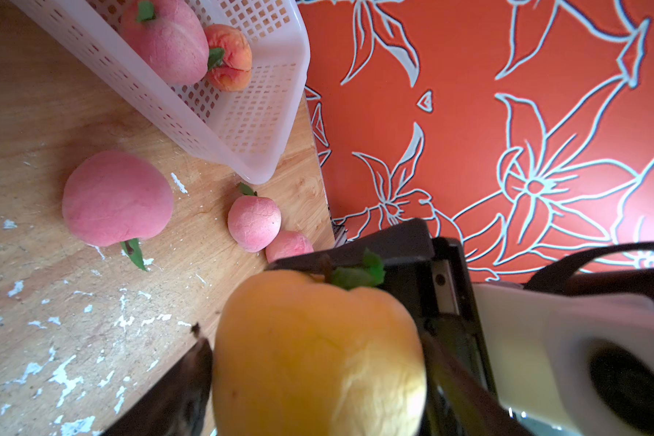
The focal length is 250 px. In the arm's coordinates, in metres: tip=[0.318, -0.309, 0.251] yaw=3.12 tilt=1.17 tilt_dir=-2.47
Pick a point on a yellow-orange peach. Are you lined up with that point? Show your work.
Yellow-orange peach: pixel (314, 352)
Going straight down, the gripper lands at: (68, 299)
Offset right in the picture: about -0.024 m, after correcting for the viewing angle (in raw pixels, the point is right of the landing spot)
Offset up in the picture: about 0.009 m, after correcting for the viewing angle (in raw pixels, the point is below the landing spot)
Picture right, in the arm's axes = (cos(yaw), sin(yaw)) = (cos(3.12), sin(3.12)) = (-1.000, 0.022)
Picture up, in the arm's axes = (-sin(yaw), cos(yaw)) = (-0.022, -1.000)
Move = offset right * picture right + offset up * picture up = -0.024 * (-1.000, 0.022) + 0.009 * (-0.022, -1.000) = (0.024, -0.010) m
Target = tip + move = (0.318, -0.309) + (0.024, -0.010) = (0.342, -0.319) m
Distance to move = sqrt(0.024^2 + (-0.010)^2) = 0.026 m
Lined up (within 0.02 m)? 0.026 >= 0.02, so no
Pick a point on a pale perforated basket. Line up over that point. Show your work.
Pale perforated basket: pixel (248, 125)
Going straight down, the gripper lands at: (68, 299)
Offset right in the picture: about 0.137 m
Offset up in the picture: about 0.191 m
Picture right, in the arm's axes = (cos(yaw), sin(yaw)) = (cos(3.12), sin(3.12)) = (-1.000, 0.022)
Picture up, in the arm's axes = (-sin(yaw), cos(yaw)) = (-0.022, -1.000)
Move = offset right * picture right + offset up * picture up = 0.137 * (-1.000, 0.022) + 0.191 * (-0.022, -1.000) = (-0.141, -0.188) m
Target = tip + move = (0.318, -0.309) + (-0.141, -0.188) = (0.177, -0.497) m
Distance to move = sqrt((-0.141)^2 + (-0.188)^2) = 0.235 m
Lined up before moving (within 0.02 m)? 0.235 >= 0.02, so no
